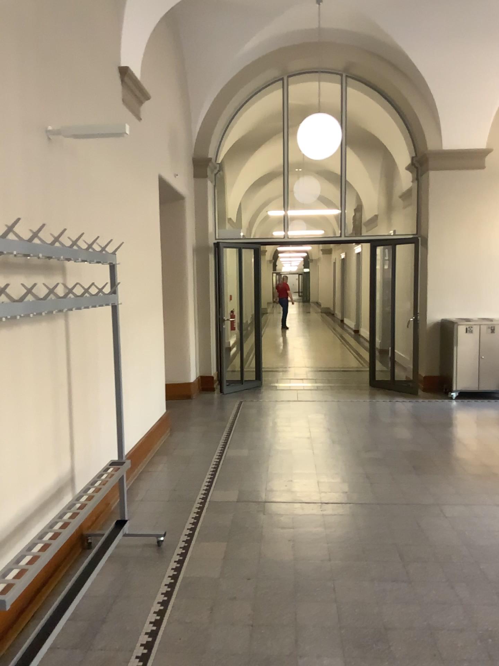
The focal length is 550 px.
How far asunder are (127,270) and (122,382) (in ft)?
2.98

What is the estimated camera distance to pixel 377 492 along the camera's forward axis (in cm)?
402

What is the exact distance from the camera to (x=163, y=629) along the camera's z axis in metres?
2.50

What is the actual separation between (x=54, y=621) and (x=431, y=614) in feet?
5.62

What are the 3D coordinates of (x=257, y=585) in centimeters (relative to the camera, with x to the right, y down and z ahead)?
(5, 134, 284)

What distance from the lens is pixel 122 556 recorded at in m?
3.12

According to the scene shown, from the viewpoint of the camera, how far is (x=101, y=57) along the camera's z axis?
3758 mm

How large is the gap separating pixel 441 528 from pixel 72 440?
2322 mm

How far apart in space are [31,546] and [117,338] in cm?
183

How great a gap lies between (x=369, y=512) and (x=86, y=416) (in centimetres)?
196

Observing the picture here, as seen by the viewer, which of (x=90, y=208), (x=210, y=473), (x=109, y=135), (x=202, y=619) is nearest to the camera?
(x=202, y=619)

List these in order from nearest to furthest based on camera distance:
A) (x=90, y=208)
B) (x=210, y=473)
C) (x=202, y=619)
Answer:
(x=202, y=619) < (x=90, y=208) < (x=210, y=473)

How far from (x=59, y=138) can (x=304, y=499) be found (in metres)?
2.83

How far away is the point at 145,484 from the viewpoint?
4.24m

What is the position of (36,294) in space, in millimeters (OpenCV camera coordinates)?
(-981, -147, 2541)

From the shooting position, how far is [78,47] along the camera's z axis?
3.34m

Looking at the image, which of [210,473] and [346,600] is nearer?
[346,600]

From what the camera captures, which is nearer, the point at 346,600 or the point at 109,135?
the point at 346,600

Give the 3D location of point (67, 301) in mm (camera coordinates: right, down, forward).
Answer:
(-828, -109, 2514)

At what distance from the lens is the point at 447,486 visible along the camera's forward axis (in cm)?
407

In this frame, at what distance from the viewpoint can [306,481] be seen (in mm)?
4262

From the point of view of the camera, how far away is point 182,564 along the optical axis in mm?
3051
